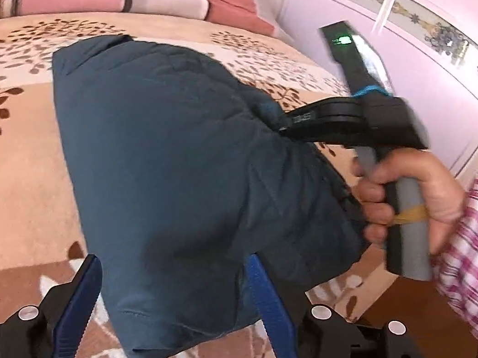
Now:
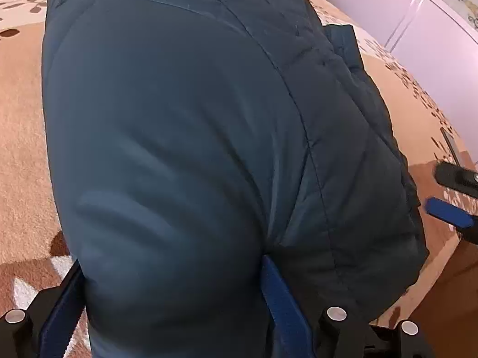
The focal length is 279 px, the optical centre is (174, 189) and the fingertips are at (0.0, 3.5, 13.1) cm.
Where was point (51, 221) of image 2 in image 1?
[67, 235]
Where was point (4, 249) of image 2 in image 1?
[31, 256]
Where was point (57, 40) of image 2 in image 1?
[70, 106]
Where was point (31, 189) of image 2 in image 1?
[50, 214]
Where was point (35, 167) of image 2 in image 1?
[52, 199]
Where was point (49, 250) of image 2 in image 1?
[67, 255]
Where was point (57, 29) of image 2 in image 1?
[67, 96]
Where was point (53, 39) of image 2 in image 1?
[65, 104]
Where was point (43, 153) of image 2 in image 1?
[58, 189]
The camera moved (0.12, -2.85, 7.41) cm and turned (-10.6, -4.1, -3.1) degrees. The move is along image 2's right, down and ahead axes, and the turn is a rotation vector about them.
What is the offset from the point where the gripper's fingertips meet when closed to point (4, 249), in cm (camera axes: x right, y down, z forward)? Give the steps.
Same point in image 1: (31, 256)
Lens distortion: significant, but it mostly cancels in the depth
Without the rotation = (31, 256) rotated by (10.6, 4.1, 3.1) degrees = (57, 195)
Parallax in y = 195 − 249 = -54 px
Pixels from centre = 195 − 189 = 6 px
Depth = (focal length × move down − pixels from centre × move ahead) ÷ parallax = (279 × (-2.85) − 6 × 7.41) ÷ (-54) = (-795.15 − 44.46) ÷ (-54) = -839.61 ÷ (-54) = 15.5 cm
Right of the camera ≈ -11.1 cm
Down from the camera ≈ 4.0 cm
Offset = (right, down, depth) − fingertips = (-11.1, 4.0, 15.5) − (0.0, 3.5, 13.1) = (-11.1, 0.5, 2.4) cm
Between the fingers? no
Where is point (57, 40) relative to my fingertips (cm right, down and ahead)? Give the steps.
Same point in image 1: (70, 106)
Lens distortion: too large to triangulate
Estimated depth ≈ 15.2 cm
Right of the camera ≈ -7.6 cm
Down from the camera ≈ -9.7 cm
Offset = (right, down, depth) − fingertips = (-7.6, -9.7, 15.2) − (0.0, 3.5, 13.1) = (-7.6, -13.2, 2.1) cm
Between the fingers? no
